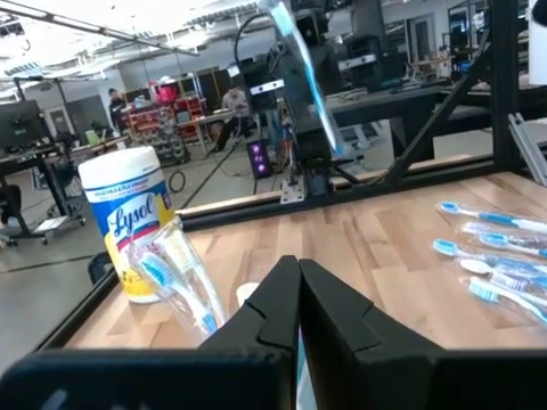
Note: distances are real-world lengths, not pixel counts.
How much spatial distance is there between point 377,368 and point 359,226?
613mm

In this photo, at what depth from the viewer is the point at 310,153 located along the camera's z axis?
0.727 m

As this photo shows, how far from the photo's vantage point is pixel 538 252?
46.3cm

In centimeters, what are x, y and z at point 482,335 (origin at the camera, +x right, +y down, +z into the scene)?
(20.6, 12.8, 36.5)

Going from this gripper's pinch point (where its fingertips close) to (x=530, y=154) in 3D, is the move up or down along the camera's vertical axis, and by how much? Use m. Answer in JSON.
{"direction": "up", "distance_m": 0.111}

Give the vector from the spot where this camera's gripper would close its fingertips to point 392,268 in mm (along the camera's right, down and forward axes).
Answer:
(154, 66, 394)

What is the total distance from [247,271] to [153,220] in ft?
0.547

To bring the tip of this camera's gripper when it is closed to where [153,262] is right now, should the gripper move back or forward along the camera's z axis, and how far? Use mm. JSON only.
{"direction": "forward", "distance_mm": 172}

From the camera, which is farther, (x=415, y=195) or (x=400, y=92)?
(x=400, y=92)

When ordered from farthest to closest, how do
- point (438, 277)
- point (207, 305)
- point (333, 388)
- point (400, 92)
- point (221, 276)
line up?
point (400, 92)
point (221, 276)
point (438, 277)
point (207, 305)
point (333, 388)

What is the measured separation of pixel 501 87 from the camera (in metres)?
0.686

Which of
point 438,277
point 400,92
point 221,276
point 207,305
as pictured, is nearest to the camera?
point 207,305

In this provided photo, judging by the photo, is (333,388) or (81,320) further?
(81,320)

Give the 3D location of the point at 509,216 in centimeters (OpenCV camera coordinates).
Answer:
(35.2, 1.8, 55.5)

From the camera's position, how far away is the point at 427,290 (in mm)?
444

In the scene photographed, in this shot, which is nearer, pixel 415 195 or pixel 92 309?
pixel 92 309

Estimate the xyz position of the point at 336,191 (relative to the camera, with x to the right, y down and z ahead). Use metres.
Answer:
(0.131, -0.027, 0.775)

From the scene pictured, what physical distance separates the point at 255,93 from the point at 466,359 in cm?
49.7

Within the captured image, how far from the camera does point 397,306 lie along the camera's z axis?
0.430m

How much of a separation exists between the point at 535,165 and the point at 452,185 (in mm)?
135

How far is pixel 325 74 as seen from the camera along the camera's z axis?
0.468m

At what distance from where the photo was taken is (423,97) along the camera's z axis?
1.043 metres

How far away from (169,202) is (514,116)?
2.113 ft

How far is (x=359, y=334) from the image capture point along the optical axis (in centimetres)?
6.3

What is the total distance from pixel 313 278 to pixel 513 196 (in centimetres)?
66.7

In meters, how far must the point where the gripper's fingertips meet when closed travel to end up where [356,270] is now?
0.430

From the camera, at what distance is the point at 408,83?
3.927 feet
